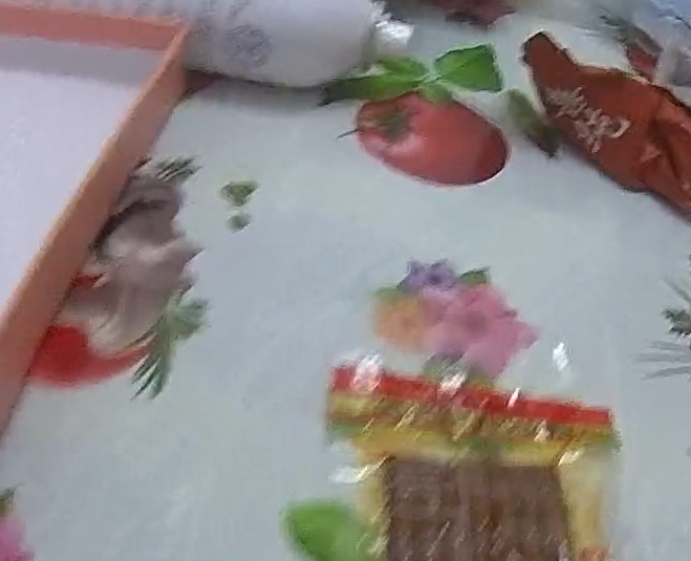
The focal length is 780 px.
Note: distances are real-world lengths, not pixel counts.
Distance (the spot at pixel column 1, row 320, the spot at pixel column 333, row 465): 4.0in
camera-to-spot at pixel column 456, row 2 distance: 17.2in
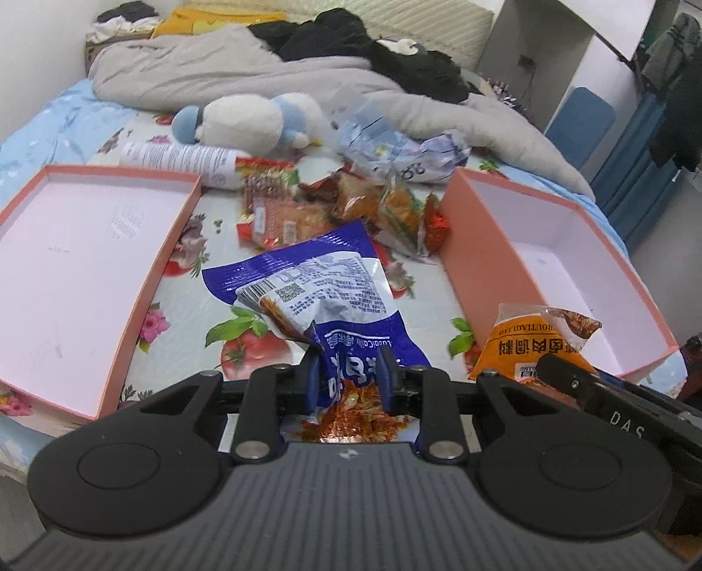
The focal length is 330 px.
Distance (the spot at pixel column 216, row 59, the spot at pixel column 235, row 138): 20.6in
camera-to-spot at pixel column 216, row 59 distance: 27.6in
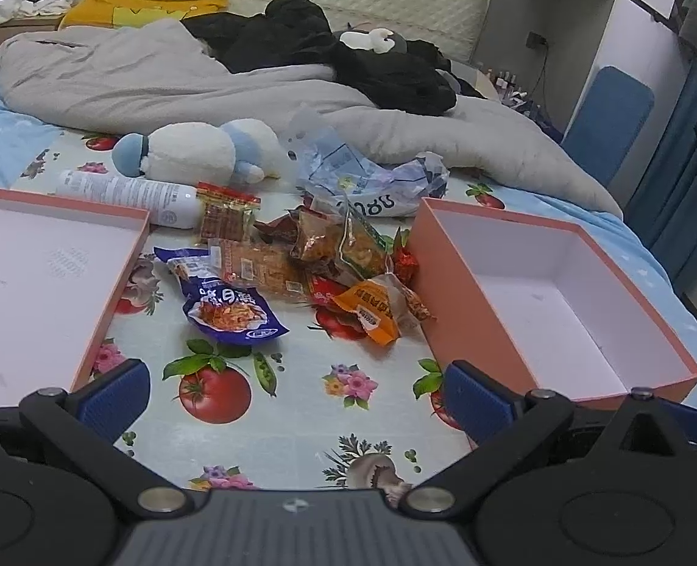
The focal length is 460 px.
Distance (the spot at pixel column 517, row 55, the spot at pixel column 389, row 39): 36.6in
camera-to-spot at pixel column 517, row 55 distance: 81.1in
